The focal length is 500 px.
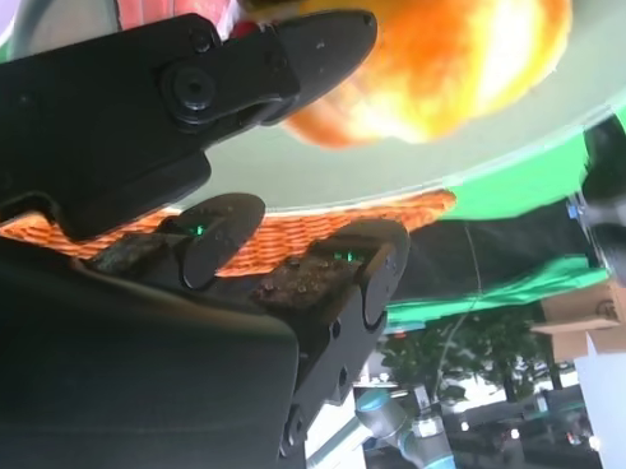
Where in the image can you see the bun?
(454,42)

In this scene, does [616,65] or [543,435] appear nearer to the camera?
[616,65]

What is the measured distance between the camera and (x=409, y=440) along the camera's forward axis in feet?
4.262

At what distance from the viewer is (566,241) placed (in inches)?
44.55

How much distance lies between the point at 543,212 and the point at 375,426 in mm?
878

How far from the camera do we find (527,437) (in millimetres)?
5025

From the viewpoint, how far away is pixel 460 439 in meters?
5.406

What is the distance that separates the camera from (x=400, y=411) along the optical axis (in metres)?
1.598

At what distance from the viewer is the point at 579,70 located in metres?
0.202

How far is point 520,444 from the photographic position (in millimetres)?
5062

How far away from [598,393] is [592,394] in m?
0.035

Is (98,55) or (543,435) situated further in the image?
(543,435)

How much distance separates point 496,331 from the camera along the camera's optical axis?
429.0cm

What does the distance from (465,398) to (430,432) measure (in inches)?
136.17

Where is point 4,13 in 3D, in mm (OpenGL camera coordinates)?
(-122, 87, -187)

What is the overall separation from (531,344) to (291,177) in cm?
445.9

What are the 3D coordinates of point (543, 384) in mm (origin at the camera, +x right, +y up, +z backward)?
(1957, -1269, -4278)
